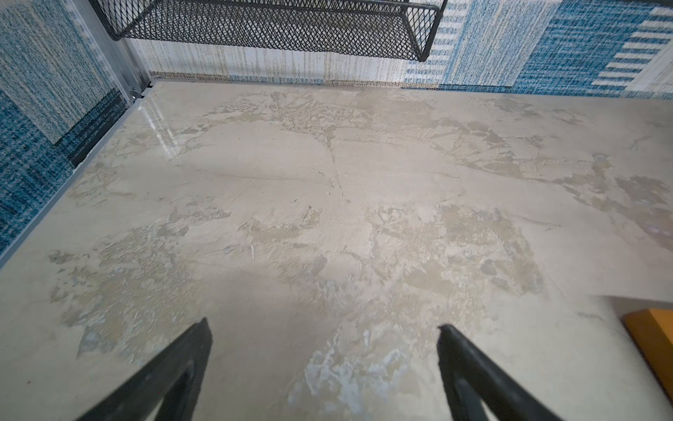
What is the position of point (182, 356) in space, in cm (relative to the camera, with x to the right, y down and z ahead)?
(-4.5, 4.6, 7.6)

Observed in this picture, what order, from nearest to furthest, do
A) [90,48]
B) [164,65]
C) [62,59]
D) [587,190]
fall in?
[587,190] < [62,59] < [90,48] < [164,65]

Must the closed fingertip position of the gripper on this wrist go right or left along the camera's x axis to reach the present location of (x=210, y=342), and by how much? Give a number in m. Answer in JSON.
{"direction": "left", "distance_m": 0.045}

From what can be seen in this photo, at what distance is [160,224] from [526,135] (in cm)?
43.7

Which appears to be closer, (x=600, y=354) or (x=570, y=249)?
(x=600, y=354)

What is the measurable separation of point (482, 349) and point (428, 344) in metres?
0.037

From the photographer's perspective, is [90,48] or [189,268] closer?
[189,268]

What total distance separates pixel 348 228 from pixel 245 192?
10.6 cm

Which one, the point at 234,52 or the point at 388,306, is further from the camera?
the point at 234,52

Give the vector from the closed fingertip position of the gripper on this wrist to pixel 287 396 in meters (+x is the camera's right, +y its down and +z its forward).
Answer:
(-0.020, 0.057, 0.046)

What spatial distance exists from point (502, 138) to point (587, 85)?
0.956 feet

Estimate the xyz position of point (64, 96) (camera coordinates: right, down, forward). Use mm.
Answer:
(-319, -124, 290)

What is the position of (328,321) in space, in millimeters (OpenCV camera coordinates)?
(4, 77, 165)

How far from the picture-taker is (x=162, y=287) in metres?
0.174

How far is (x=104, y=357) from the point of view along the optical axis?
14.7 cm

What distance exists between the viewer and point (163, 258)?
0.188m

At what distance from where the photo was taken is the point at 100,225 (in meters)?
0.203

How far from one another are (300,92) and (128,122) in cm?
22.4

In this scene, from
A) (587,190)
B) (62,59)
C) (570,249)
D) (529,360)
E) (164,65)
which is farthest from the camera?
(164,65)

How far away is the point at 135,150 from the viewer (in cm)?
26.1

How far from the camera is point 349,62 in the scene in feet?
1.252

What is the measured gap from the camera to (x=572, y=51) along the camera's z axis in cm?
37.9

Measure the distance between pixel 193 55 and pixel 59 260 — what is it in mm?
319

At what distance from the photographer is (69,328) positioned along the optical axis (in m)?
0.156

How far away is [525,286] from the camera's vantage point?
18.7cm

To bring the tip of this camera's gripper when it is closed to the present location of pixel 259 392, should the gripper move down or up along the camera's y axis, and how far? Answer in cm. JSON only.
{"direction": "down", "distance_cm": 5.5}

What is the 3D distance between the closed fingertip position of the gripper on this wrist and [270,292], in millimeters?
91
